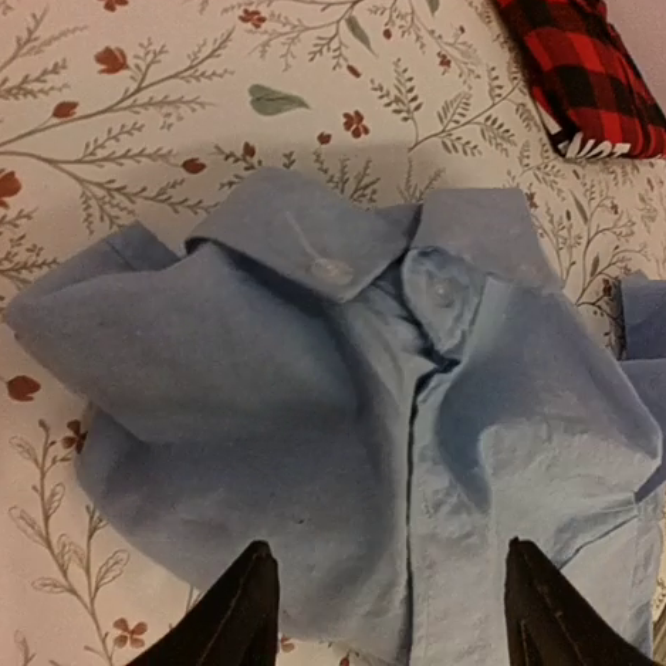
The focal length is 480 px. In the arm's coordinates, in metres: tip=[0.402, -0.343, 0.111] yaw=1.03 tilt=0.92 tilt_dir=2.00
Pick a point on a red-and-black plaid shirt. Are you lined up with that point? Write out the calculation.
Red-and-black plaid shirt: pixel (580, 70)
Spot straight below the gripper: (330, 543)
Error right in the image ≈ 0.218 m
Error up in the image ≈ 0.303 m
Image right, in the arm's axes = (cos(yaw), sin(yaw)) = (cos(1.03), sin(1.03)) = (0.515, 0.857)
Image up, in the arm's axes = (-sin(yaw), cos(yaw)) = (-0.857, 0.515)
Move = error right × image right + error up × image up = 0.218 × (0.515, 0.857) + 0.303 × (-0.857, 0.515) = (-0.147, 0.343) m
Target = tip + move = (0.402, -0.343) + (-0.147, 0.343) = (0.255, 0.000) m
Distance to move = √((-0.147)² + 0.343²) = 0.373 m
Lined up (within 0.02 m)? 0.373 ≥ 0.02, so no
